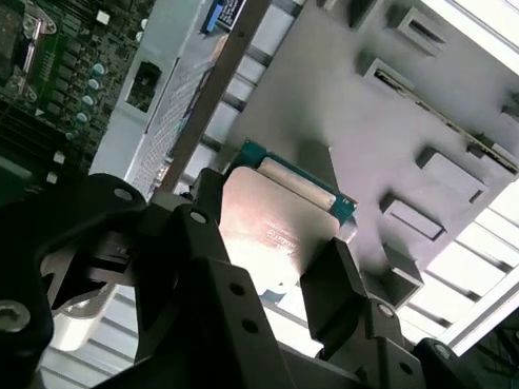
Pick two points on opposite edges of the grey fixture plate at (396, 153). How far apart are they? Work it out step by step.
True span ~ 21.6 cm
Edge pixels: (281, 46), (480, 211)
Apparent span = sqrt((480 - 281)**2 + (211 - 46)**2) = 259 px
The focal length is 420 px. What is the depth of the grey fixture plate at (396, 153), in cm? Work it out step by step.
Depth = focal length * true span / apparent span = 420 * 21.6 / 259 = 35.0 cm
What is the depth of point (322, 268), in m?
0.15
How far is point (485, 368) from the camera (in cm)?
151.3
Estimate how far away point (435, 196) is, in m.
0.35
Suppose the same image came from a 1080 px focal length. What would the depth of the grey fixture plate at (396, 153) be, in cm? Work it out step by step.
Depth = focal length * true span / apparent span = 1080 * 21.6 / 259 = 90.1 cm
